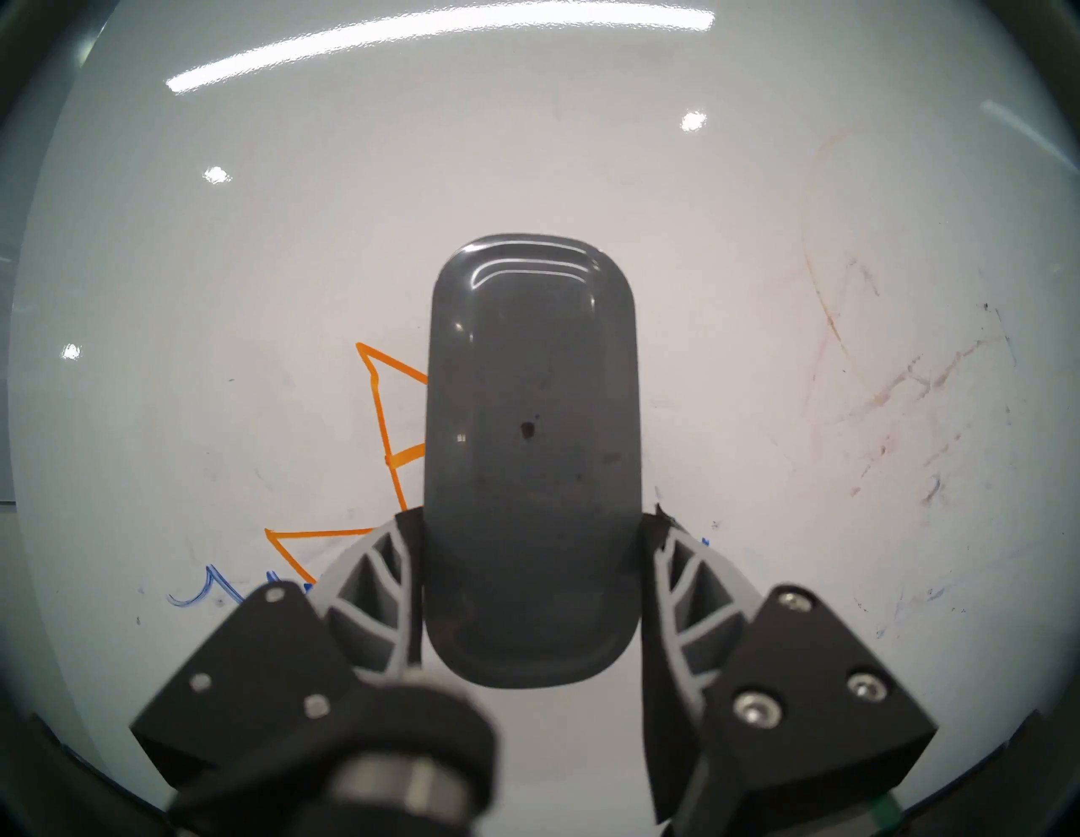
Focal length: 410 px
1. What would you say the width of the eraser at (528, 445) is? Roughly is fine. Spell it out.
Fifty-eight millimetres
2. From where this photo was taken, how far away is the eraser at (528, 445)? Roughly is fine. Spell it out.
One hundred eight millimetres
